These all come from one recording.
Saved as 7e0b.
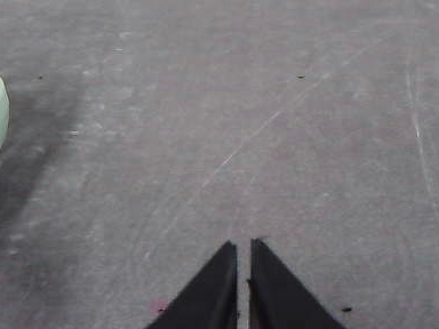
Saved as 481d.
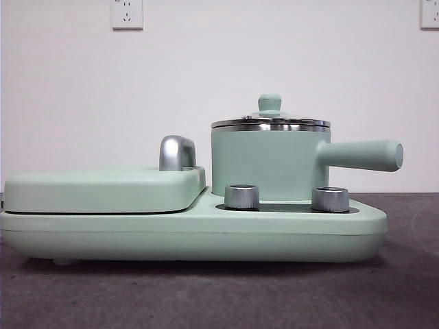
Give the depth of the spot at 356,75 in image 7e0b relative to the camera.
I'd say 17.6 inches.
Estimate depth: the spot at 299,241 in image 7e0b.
11.4 inches, roughly.
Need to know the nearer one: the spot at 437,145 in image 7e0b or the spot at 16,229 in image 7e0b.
Closer: the spot at 16,229 in image 7e0b
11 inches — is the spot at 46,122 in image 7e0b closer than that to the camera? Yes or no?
No.
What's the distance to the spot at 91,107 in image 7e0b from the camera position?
The depth is 15.9 inches.
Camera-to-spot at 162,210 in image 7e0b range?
12.2 inches or so.
